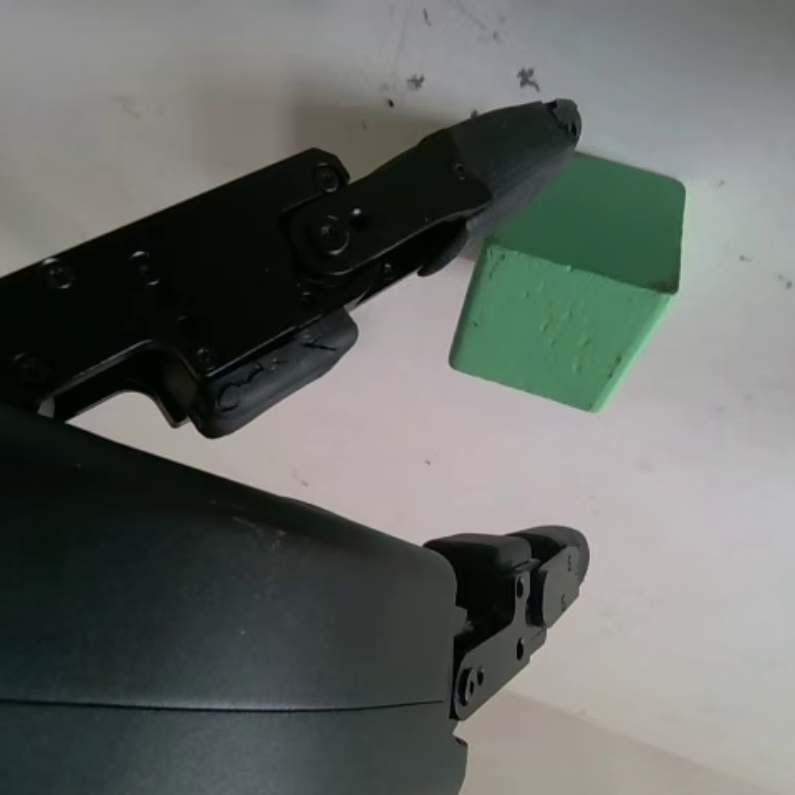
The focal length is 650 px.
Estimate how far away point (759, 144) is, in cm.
16.3
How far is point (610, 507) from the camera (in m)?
0.32
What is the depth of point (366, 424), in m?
0.33
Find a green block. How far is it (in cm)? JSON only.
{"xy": [568, 282], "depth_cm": 15.8}
